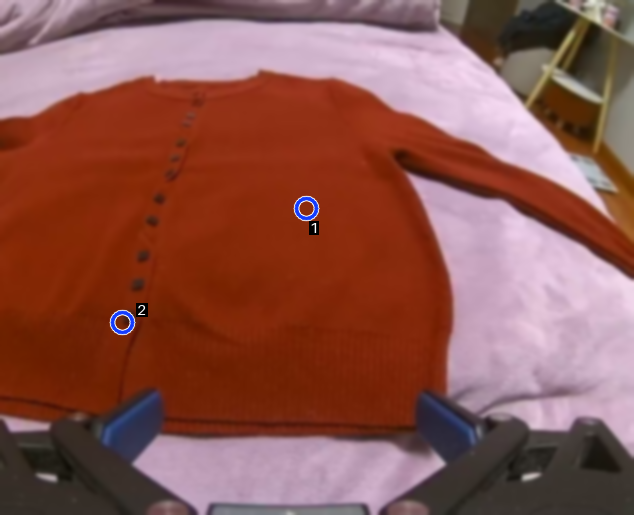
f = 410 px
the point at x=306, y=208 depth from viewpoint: 360 mm
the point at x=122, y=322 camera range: 258 mm
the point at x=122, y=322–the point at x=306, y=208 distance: 184 mm
